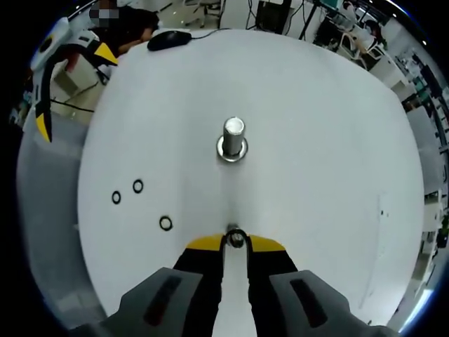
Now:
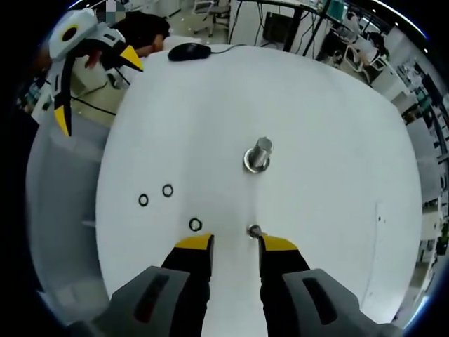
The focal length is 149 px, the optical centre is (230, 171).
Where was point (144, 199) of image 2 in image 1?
[116, 196]
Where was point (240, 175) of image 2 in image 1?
[215, 165]
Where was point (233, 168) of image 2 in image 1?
[208, 158]
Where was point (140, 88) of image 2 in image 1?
[120, 82]
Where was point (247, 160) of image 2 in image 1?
[220, 147]
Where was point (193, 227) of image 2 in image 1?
[164, 226]
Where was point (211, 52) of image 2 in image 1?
[192, 37]
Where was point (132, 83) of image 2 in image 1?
[111, 79]
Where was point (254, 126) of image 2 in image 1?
[234, 110]
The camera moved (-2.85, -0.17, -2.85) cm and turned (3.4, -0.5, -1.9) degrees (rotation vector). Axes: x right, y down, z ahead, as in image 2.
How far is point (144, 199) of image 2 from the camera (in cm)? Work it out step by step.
In image 1: (116, 196)
Lens distortion: too large to triangulate
Depth by eye ≈ 19.1 cm
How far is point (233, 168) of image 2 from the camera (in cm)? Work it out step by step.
In image 1: (208, 158)
Lens distortion: small
Without the rotation = (208, 158) rotated by (-3.4, 0.5, 1.9) degrees = (210, 166)
Disparity in x = 210 - 233 = -23 px
Pixels from centre = 210 - 230 = -20 px
Depth = (focal length * move right - pixels from centre * move ahead) / disparity = (149 * (-2.85) - (-20) * (-2.85)) / (-23) = (-424.65 - 57) / (-23) = -481.65 / (-23) = 20.9 cm
